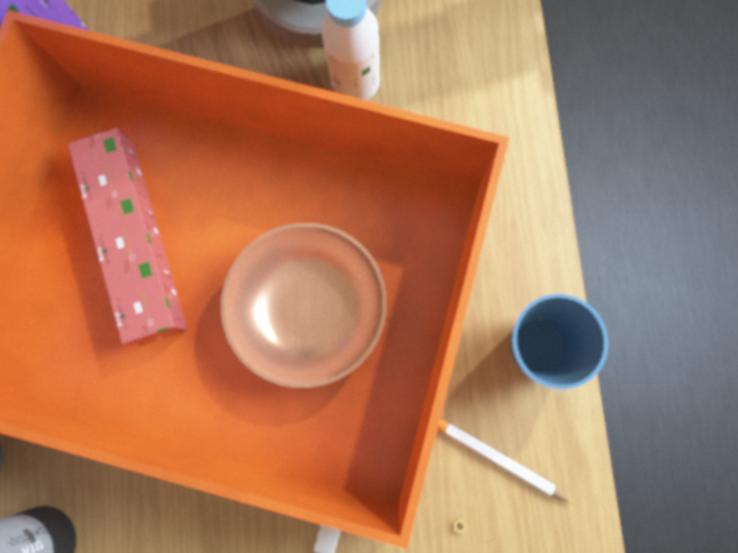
the cup located at <559, 342> camera range = 582 millimeters
depth reading for pixel <152, 30> = 645 millimeters
range the plug located at <325, 546> to the pencil located at <500, 460> = 163 millimeters
Euclidean the cup located at <559, 342>–pixel <251, 234> = 292 millimeters
camera-to-pencil located at <500, 460> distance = 563 millimeters
